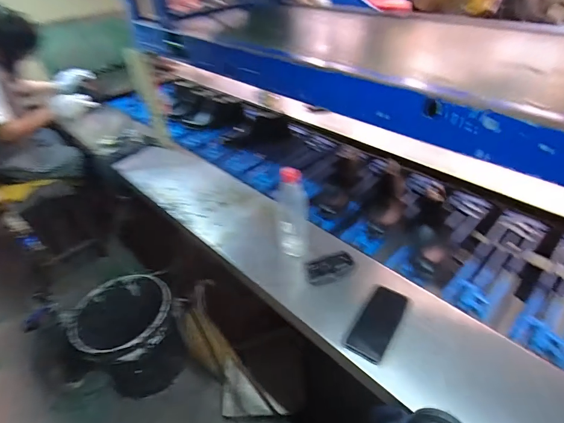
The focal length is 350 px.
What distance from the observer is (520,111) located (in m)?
0.51

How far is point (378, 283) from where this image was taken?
0.76 m

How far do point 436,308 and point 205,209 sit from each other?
647 mm

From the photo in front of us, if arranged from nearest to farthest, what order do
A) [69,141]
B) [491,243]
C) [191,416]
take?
[491,243]
[191,416]
[69,141]

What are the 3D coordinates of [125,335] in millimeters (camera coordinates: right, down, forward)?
(-582, 464, 1305)

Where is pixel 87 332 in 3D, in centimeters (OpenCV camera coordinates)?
(-69.1, 43.0, 125.0)

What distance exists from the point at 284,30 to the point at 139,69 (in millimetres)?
610

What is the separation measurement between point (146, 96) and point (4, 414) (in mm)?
1287

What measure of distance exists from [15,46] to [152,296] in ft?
3.66

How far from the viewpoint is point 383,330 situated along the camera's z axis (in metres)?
0.72

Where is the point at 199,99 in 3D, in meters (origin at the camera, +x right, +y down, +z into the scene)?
(-0.391, -0.532, 1.658)

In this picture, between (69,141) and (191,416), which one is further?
(69,141)

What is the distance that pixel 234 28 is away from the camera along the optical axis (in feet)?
4.51

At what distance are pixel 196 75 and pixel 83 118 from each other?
64.1cm

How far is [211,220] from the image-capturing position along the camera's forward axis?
39.01 inches

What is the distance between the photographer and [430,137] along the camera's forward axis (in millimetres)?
519

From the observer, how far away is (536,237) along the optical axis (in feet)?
3.02

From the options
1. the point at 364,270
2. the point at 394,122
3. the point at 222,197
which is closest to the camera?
the point at 394,122

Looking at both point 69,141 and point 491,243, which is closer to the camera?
point 491,243

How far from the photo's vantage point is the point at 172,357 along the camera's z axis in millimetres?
1315

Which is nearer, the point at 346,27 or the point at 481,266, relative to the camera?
the point at 481,266

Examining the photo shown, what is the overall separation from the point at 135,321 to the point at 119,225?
14.81 inches

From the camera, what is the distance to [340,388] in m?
1.24
